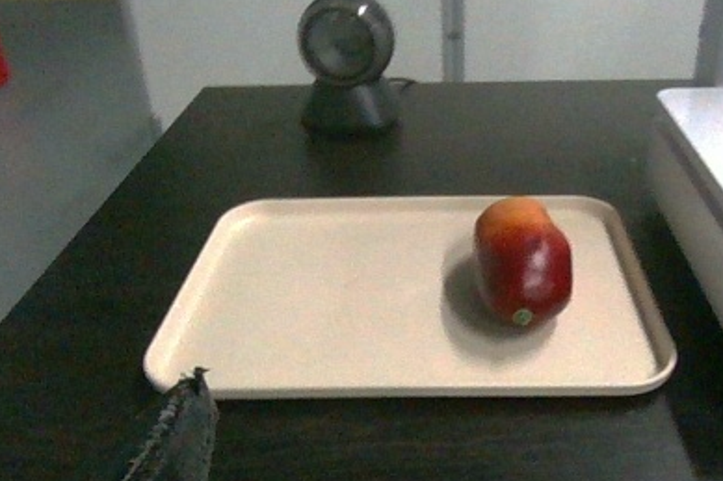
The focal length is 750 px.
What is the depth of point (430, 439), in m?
0.389
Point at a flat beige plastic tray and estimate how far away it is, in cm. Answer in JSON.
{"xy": [320, 318], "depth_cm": 47.5}
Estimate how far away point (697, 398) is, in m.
0.406
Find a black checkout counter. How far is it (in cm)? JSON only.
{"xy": [394, 428], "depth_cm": 39.6}
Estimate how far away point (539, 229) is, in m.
0.452
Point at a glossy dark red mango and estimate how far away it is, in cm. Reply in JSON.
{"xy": [523, 266], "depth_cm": 43.2}
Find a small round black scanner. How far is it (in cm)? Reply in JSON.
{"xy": [348, 56], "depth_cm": 71.4}
